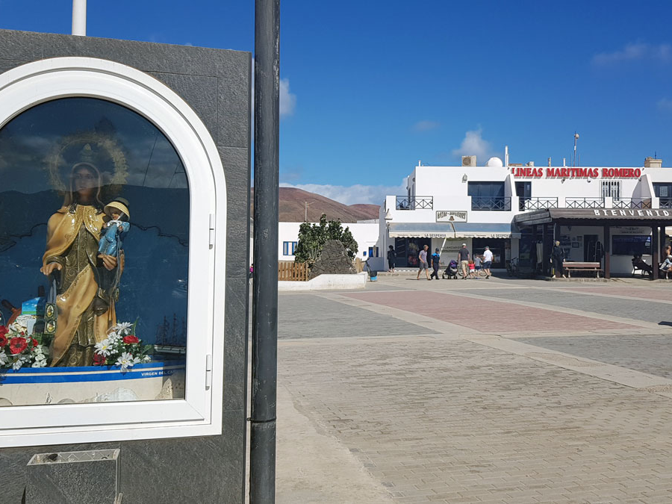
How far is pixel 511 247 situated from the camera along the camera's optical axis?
148 ft

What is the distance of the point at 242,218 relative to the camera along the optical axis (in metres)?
3.90

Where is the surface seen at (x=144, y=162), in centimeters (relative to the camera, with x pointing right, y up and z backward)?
(-110, 52, -397)

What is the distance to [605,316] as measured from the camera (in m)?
16.2

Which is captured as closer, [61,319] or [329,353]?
[61,319]

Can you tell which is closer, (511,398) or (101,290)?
(101,290)

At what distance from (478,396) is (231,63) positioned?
16.2 feet

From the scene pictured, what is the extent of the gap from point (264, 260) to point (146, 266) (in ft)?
2.70

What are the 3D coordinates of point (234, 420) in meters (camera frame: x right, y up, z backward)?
(-0.58, -0.97, -3.96)

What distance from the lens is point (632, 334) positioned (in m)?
13.0

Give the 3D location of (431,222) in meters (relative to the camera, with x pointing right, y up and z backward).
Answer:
(6.14, 1.92, -43.63)

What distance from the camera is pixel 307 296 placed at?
2509 cm

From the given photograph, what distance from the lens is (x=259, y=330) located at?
3.59 metres

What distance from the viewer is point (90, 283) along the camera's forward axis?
392 cm

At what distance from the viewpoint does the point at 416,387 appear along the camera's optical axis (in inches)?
316

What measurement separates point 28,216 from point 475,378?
6.07m

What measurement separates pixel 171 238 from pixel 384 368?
5778 mm

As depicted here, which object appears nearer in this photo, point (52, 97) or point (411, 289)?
point (52, 97)

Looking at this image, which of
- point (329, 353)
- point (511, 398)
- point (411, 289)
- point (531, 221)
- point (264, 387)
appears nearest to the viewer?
point (264, 387)

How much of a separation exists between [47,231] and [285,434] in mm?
2992

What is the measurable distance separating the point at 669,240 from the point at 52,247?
4808cm

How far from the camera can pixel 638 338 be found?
1235 cm

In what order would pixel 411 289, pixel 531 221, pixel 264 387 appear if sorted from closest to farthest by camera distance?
pixel 264 387
pixel 411 289
pixel 531 221
